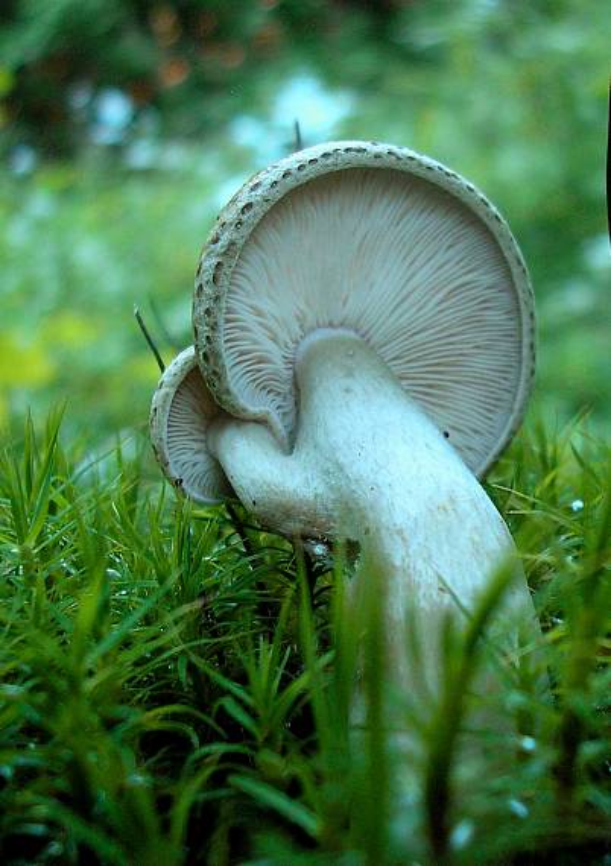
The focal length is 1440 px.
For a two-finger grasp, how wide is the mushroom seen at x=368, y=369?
Just about 7.4 centimeters.

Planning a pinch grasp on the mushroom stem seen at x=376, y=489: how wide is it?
About 3.1 centimeters across.

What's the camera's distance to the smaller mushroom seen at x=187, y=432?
About 29.4 centimeters from the camera.

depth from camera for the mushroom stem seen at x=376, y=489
It's roughly 25.9 centimeters from the lens.

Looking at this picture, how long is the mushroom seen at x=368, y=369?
It measures roughly 10.5 centimeters.

